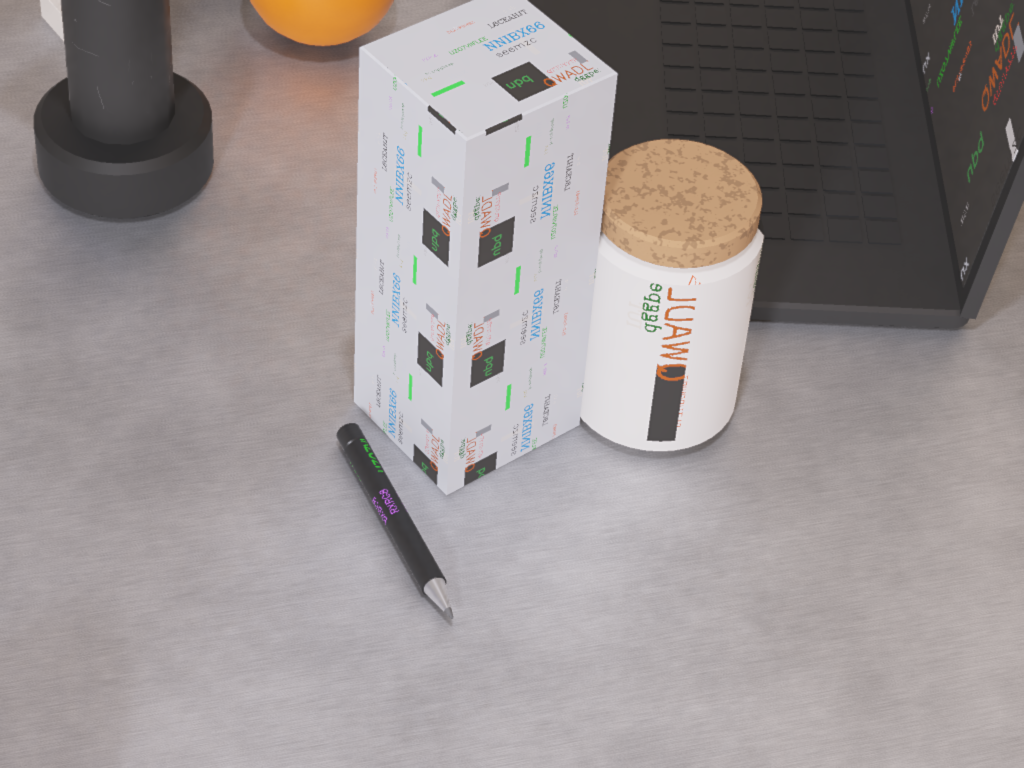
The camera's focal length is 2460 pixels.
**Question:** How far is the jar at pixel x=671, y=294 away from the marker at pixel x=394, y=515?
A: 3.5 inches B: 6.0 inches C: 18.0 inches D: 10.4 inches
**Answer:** B: 6.0 inches

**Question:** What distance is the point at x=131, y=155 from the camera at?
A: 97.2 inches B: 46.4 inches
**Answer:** B: 46.4 inches

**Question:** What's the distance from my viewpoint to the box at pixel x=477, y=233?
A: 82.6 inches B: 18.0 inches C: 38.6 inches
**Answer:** C: 38.6 inches

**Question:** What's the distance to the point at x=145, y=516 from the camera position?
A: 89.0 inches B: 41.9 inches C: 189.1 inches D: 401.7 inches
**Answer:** B: 41.9 inches

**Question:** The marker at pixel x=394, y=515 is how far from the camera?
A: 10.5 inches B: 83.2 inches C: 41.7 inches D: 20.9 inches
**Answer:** C: 41.7 inches

